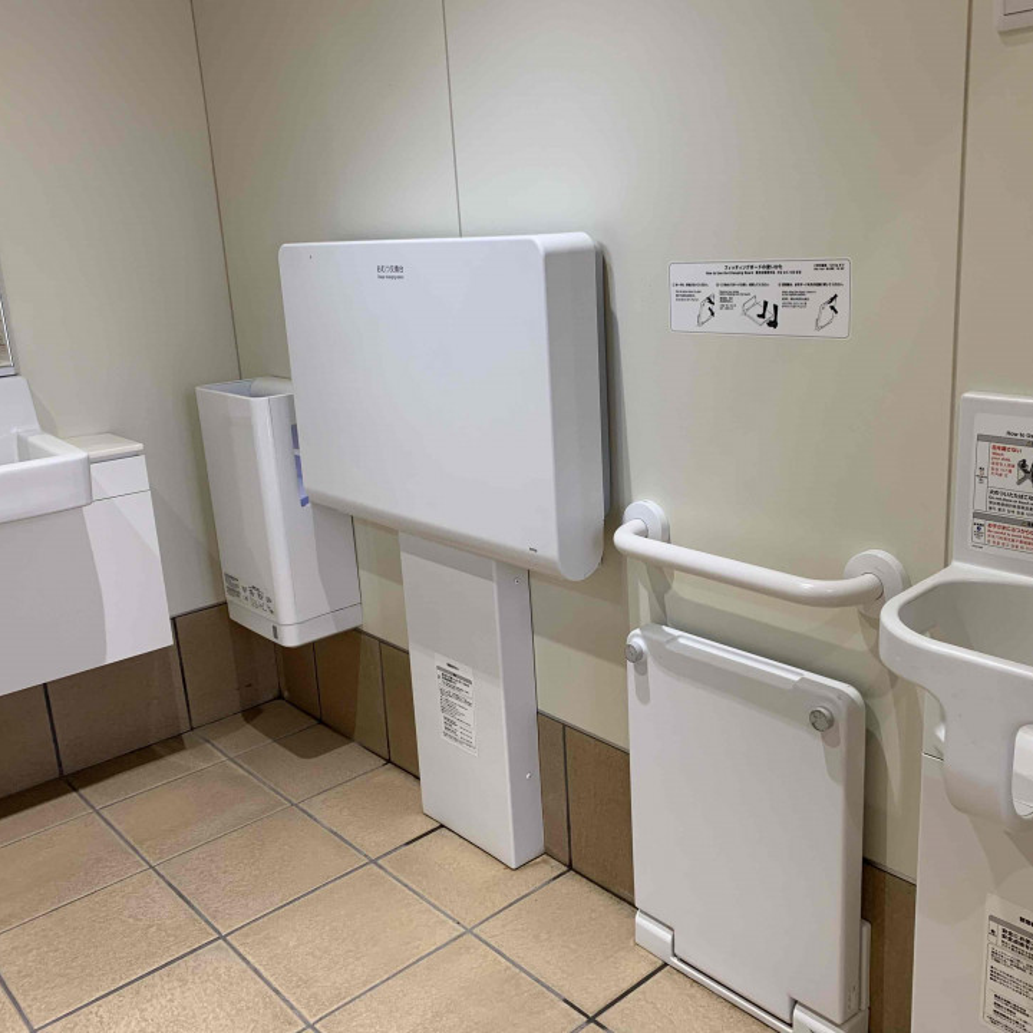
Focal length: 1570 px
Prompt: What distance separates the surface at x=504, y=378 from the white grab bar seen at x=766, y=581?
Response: 1.7 ft.

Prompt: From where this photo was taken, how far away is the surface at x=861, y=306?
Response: 6.1 ft.

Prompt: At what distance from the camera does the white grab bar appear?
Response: 6.2 ft.

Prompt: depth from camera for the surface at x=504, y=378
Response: 7.1 ft.

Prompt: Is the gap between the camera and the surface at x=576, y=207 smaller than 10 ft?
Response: Yes.

